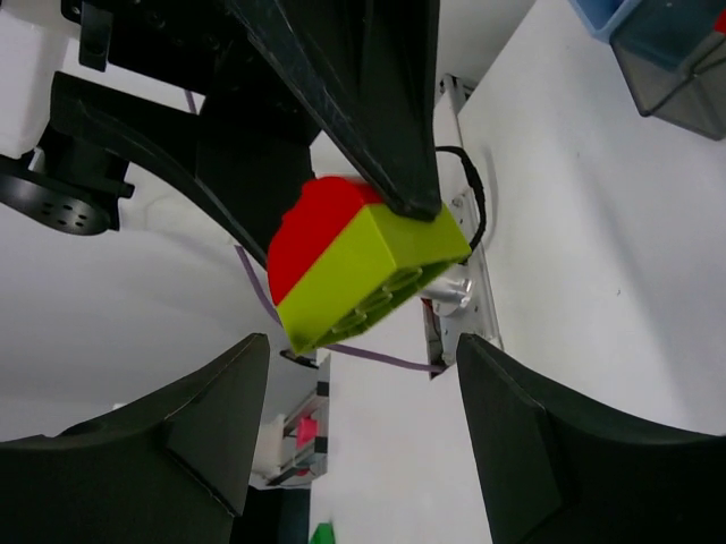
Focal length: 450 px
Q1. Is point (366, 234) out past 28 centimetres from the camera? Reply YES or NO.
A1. NO

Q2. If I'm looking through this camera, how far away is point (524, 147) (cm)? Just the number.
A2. 46.7

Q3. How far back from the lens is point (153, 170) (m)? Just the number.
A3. 0.176

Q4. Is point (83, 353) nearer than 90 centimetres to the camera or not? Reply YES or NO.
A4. NO

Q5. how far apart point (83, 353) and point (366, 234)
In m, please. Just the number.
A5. 1.682

